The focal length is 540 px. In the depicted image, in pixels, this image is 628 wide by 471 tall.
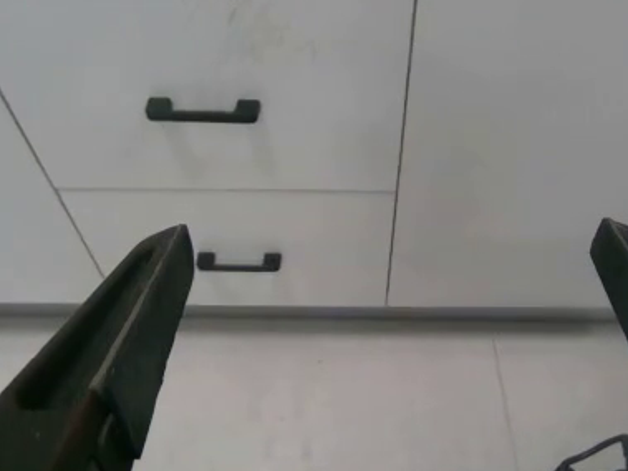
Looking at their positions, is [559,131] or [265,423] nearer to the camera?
[559,131]

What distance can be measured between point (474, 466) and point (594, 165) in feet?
1.36

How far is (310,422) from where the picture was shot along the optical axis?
2.427 ft

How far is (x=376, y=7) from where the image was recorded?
17.20 inches

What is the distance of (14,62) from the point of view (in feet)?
1.59

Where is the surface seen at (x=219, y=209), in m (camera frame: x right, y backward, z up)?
(-0.103, -0.611, 0.027)

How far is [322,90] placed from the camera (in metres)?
0.49

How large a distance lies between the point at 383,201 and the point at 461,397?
1.121 feet

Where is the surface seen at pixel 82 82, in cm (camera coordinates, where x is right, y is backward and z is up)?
(-20.2, -49.8, 13.3)

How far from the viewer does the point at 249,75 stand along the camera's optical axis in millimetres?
487

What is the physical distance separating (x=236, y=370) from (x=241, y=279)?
17.0cm

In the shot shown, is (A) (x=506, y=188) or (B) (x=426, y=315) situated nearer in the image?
(A) (x=506, y=188)

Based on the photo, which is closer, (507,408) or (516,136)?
(516,136)

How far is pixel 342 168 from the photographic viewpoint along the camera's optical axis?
56.1 centimetres

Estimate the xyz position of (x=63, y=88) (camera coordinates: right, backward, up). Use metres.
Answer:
(-0.220, -0.503, 0.128)

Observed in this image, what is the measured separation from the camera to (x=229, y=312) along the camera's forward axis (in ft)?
2.77

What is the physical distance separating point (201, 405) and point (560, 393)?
0.52 metres

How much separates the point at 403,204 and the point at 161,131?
0.847 feet

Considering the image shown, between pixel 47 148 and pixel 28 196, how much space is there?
7.8cm

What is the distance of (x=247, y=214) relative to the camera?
24.17 inches

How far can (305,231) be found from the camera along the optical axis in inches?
24.92
